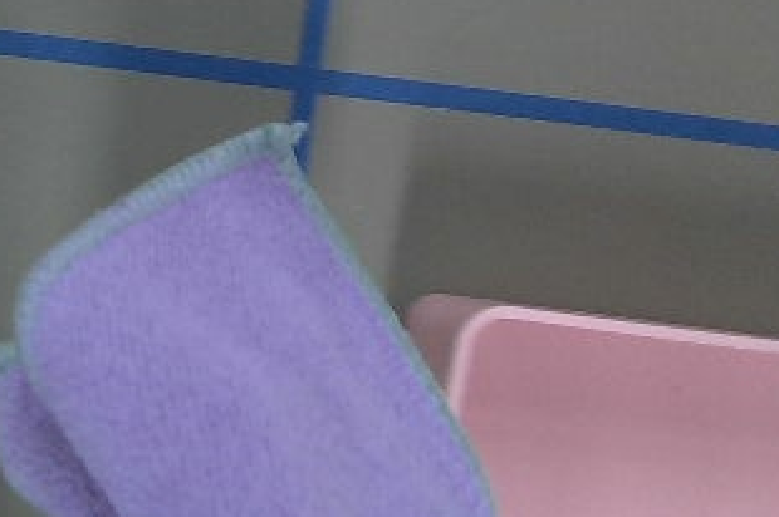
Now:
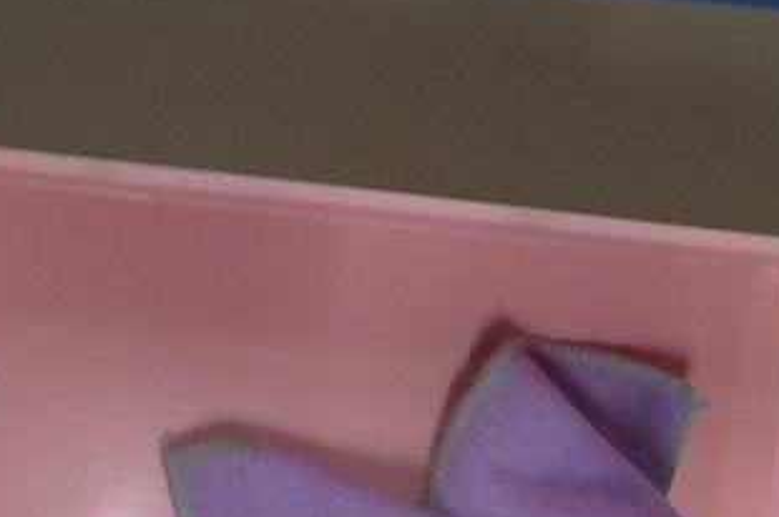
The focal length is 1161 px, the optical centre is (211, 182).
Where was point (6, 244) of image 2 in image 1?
[508, 358]
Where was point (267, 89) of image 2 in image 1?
[700, 241]
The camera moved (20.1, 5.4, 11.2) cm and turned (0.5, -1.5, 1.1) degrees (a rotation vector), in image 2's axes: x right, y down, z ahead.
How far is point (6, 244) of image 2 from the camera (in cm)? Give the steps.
Same point in image 1: (508, 358)
Lens distortion: small
Without the rotation = (508, 358) rotated by (-0.5, 1.5, -1.1) degrees = (544, 364)
Parallax in x = 544 − 6 = 538 px
Pixels from centre = 544 − 211 = 333 px
Depth = (focal length × move right − pixels from centre × move ahead) ÷ parallax = (1161 × 20.1 − 333 × 11.2) ÷ 538 = (23336.1 − 3729.6) ÷ 538 = 19606.5 ÷ 538 = 36.4 cm
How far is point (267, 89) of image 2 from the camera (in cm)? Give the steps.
Same point in image 1: (700, 241)
Lens distortion: small
Without the rotation = (700, 241) rotated by (-0.5, 1.5, -1.1) degrees = (738, 242)
Parallax in x = 738 − 267 = 471 px
Pixels from centre = 738 − 211 = 527 px
Depth = (focal length × move right − pixels from centre × move ahead) ÷ parallax = (1161 × 20.1 − 527 × 11.2) ÷ 471 = (23336.1 − 5902.4) ÷ 471 = 17433.7 ÷ 471 = 37.0 cm
